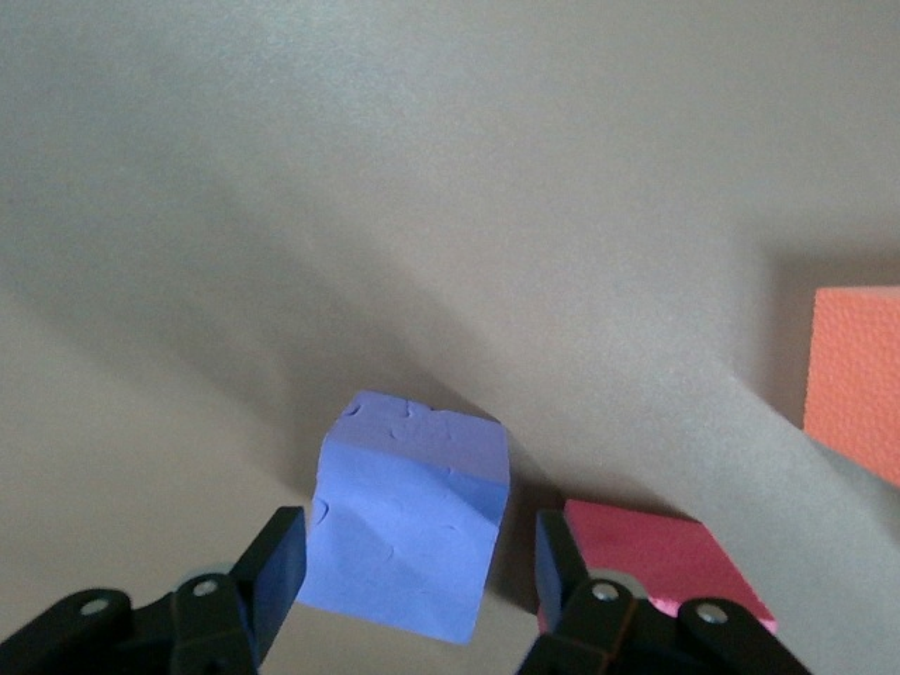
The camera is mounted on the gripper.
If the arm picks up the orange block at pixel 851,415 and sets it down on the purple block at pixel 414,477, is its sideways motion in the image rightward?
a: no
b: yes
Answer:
a
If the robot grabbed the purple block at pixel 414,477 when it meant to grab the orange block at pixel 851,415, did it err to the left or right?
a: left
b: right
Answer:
a
